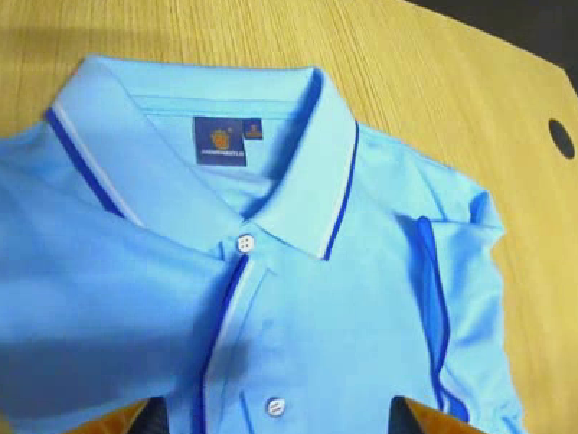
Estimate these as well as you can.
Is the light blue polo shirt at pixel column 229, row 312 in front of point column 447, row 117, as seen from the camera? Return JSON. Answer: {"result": true}
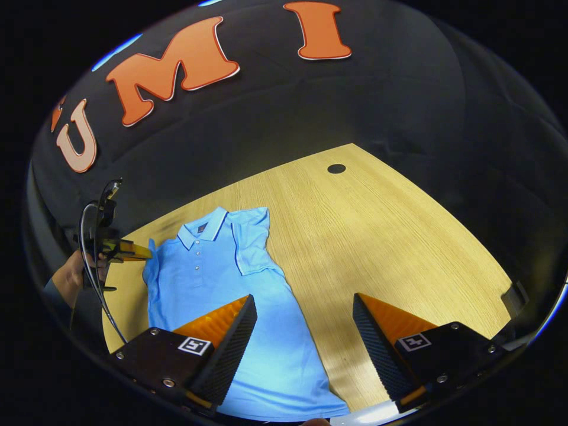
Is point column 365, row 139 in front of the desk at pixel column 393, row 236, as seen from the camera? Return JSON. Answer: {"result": false}
